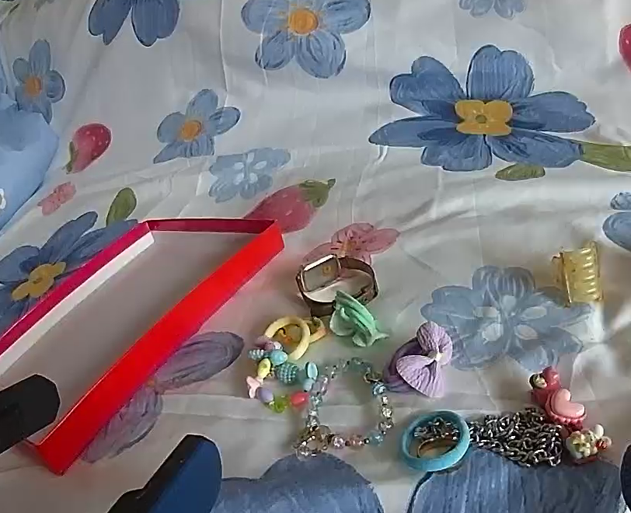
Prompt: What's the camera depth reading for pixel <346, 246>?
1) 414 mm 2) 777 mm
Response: 1)

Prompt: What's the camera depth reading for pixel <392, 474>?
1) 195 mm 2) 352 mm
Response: 1)

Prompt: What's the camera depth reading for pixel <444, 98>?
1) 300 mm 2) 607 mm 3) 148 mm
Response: 2)

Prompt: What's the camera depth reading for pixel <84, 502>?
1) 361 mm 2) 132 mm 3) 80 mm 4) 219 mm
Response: 4)

